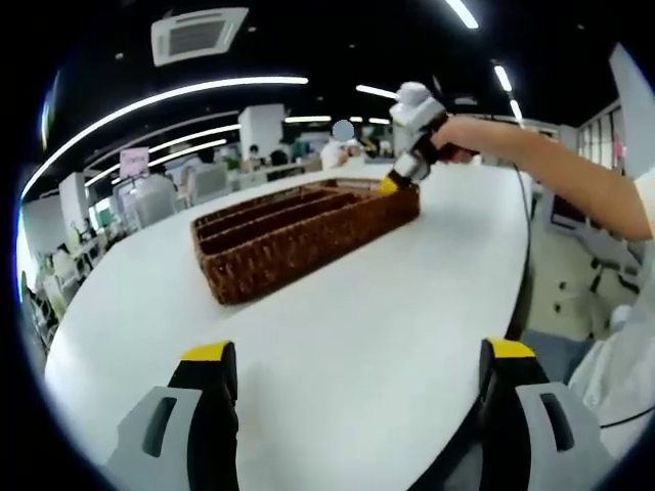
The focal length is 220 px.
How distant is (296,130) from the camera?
12.272 ft

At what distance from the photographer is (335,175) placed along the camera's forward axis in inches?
38.86

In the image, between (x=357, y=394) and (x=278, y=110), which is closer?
(x=357, y=394)

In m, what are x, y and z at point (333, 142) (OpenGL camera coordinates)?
(-0.126, 0.933, -1.683)

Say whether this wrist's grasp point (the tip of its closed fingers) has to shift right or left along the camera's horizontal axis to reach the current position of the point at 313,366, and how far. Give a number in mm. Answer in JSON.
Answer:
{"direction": "left", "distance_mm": 19}

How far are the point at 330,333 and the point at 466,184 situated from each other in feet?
2.191

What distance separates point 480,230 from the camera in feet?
0.922

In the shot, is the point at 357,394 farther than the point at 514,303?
No

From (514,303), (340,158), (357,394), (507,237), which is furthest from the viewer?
(340,158)

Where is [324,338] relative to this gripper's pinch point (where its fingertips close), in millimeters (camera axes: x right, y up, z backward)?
(-14, -11, -21)

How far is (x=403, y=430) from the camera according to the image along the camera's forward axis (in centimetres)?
7.8

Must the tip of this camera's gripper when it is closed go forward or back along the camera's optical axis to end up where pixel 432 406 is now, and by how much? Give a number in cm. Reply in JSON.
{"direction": "back", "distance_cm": 3.7}

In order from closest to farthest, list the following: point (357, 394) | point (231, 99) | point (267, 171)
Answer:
point (357, 394), point (267, 171), point (231, 99)

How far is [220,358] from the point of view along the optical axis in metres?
0.079

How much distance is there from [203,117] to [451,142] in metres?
5.085

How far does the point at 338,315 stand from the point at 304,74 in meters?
4.309

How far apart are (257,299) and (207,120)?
5.168 m

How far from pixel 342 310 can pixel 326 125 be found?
4.911 meters

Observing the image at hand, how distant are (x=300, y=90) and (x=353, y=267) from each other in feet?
15.531

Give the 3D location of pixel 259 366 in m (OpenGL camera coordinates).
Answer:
(-0.059, -0.077, -0.122)

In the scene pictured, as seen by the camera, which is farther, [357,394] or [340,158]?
[340,158]

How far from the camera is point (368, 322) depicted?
0.508ft

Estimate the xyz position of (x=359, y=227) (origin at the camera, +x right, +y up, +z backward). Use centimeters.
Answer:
(1.5, 3.1, -27.3)

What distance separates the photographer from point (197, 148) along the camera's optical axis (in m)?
3.541

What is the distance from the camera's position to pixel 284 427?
8.4 centimetres

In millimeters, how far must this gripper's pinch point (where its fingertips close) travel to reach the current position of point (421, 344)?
53

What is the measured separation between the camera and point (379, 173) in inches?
35.86
